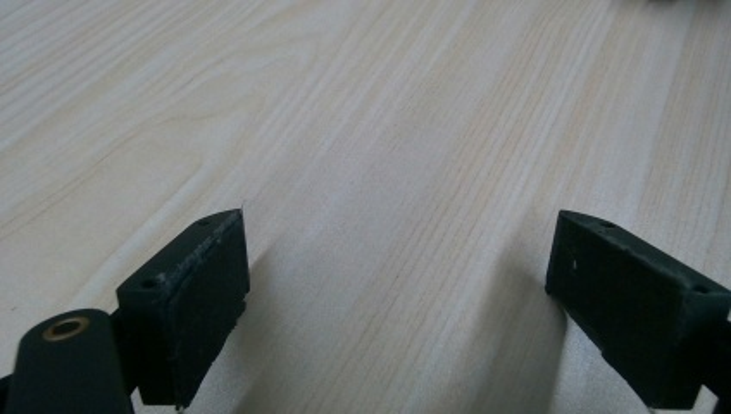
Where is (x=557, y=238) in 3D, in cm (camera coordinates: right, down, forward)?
(4.5, 0.7, 8.7)

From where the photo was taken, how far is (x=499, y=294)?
0.102 metres

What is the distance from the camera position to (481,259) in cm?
10.7

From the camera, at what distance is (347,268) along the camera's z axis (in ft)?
0.346

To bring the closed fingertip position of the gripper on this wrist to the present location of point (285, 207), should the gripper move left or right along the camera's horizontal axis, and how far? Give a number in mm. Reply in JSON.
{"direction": "left", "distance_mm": 34}

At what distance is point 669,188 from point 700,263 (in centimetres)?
2.4

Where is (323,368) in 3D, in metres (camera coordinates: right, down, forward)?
(-0.011, 0.040, 0.094)

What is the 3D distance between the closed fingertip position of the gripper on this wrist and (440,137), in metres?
0.037

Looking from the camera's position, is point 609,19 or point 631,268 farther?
point 609,19

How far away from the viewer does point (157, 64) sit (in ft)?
0.469

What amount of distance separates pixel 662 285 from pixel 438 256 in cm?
5.3

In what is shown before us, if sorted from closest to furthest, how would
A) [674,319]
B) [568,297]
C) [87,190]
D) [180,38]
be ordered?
[674,319] < [568,297] < [87,190] < [180,38]

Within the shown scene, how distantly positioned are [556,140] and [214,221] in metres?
0.110

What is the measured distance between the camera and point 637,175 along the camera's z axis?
0.119 metres

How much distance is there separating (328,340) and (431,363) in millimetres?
27

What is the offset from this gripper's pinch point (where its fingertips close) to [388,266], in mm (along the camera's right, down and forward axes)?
(-3, 9, -8)

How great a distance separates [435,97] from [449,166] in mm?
30

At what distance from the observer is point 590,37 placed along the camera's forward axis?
0.492 ft

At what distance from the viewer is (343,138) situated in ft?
0.415

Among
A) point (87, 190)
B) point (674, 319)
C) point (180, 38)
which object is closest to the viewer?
point (674, 319)

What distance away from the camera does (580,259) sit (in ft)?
0.263

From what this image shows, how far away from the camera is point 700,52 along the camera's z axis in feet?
0.478

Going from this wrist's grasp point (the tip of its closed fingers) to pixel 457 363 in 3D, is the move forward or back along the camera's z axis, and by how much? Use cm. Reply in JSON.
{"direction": "back", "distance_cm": 2.0}

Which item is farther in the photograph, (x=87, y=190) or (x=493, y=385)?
(x=87, y=190)

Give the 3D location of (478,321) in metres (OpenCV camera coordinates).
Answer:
(0.030, 0.030, 0.099)

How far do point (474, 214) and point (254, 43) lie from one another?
10.8cm
